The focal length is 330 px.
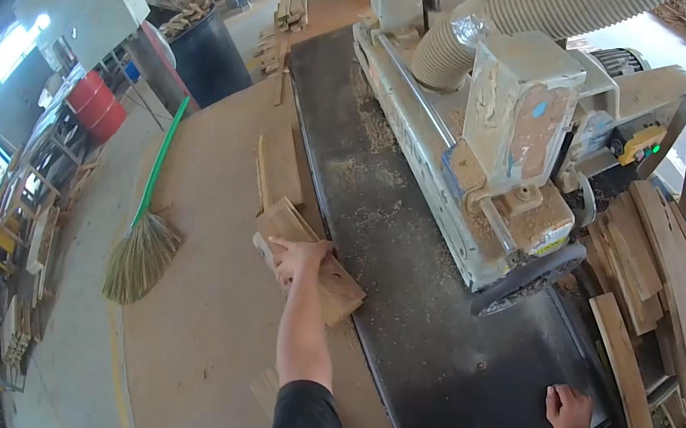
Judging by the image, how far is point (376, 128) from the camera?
906 millimetres

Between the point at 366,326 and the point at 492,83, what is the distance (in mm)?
523

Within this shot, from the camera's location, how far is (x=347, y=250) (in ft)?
2.460

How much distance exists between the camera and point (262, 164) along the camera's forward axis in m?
0.968

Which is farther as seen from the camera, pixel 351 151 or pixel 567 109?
pixel 351 151

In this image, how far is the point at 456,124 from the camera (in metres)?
0.624

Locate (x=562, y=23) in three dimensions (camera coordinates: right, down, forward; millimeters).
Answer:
(332, -307, 362)

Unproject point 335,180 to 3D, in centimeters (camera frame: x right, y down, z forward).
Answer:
(-2.0, -8.6, 85.3)

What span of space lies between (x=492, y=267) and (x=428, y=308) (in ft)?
0.595

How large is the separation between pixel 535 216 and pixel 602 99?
24.6cm

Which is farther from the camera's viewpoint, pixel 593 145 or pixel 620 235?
pixel 593 145

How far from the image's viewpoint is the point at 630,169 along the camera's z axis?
2.059ft

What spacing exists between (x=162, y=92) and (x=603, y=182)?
1.897 metres

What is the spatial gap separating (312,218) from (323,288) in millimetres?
218

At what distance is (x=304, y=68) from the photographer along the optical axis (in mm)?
1204

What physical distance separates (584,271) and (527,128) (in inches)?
15.58

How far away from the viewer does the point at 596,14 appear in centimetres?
30.8

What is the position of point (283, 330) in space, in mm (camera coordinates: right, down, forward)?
(-88, 161, 432)

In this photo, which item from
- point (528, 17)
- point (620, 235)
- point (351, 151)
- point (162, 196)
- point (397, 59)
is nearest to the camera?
point (528, 17)

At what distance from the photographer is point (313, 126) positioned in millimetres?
997

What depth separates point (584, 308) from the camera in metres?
0.501

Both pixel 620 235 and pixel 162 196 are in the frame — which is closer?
pixel 620 235

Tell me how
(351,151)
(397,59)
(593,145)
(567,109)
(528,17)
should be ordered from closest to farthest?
1. (567,109)
2. (528,17)
3. (593,145)
4. (397,59)
5. (351,151)
